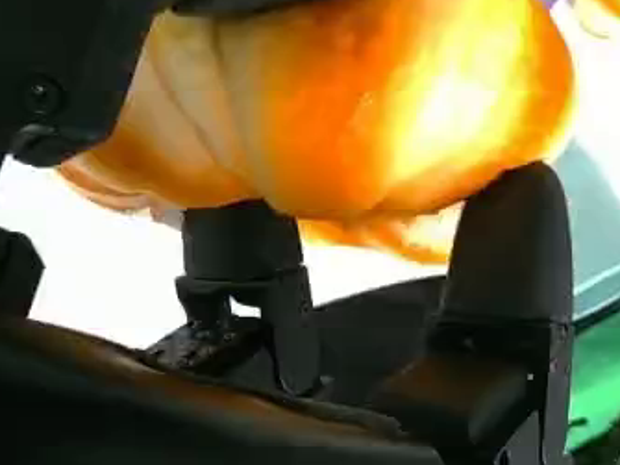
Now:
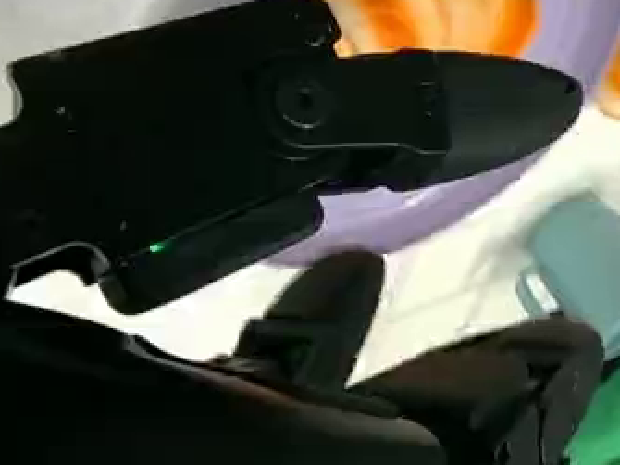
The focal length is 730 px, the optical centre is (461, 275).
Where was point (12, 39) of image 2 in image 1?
out of view
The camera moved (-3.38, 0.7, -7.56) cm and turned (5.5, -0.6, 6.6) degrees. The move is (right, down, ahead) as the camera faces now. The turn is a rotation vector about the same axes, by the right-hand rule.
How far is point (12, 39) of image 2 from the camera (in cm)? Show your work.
Same point in image 1: out of view, so can't triangulate
Depth by eye ≈ 20.0 cm
